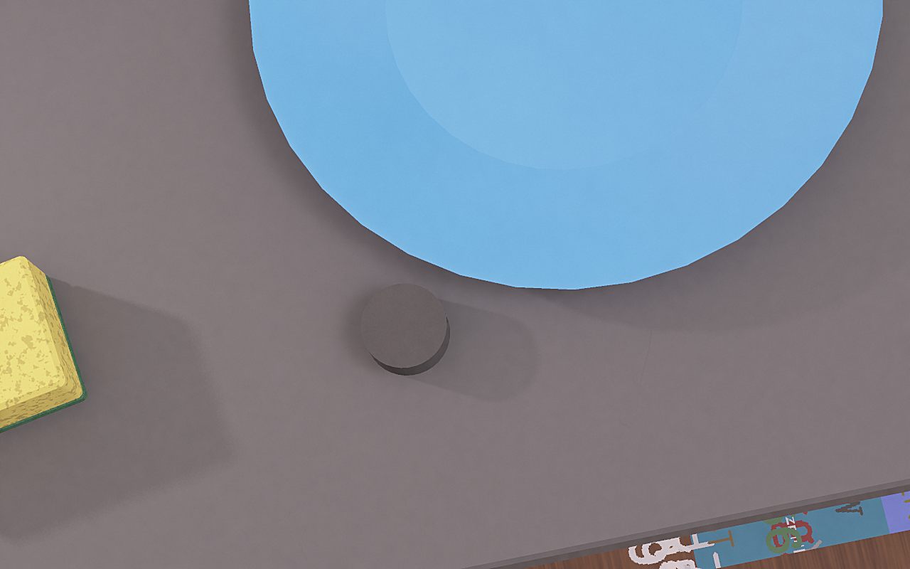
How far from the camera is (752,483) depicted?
703 mm

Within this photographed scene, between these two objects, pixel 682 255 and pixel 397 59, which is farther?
pixel 397 59

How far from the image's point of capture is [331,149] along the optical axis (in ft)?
2.402

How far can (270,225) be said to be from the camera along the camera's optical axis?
745mm

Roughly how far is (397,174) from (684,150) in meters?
0.118

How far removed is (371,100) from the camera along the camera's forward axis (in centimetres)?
74.5

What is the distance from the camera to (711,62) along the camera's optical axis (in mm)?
742

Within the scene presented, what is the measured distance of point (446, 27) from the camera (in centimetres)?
75.6

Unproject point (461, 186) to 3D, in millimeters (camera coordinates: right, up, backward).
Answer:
(3, 40, -732)

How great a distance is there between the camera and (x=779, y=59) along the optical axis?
73.4cm

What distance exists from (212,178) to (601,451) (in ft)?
0.652

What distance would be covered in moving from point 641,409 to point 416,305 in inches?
3.87

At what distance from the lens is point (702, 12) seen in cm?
74.8

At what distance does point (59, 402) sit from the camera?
2.367 feet

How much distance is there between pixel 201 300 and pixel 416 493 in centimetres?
12.1

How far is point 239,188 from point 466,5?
0.403 feet

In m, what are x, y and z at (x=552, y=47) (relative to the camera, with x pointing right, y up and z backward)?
(0.041, 0.099, -0.750)

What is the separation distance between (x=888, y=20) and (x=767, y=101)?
2.57 inches

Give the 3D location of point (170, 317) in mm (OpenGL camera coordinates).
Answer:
(-117, -14, -739)
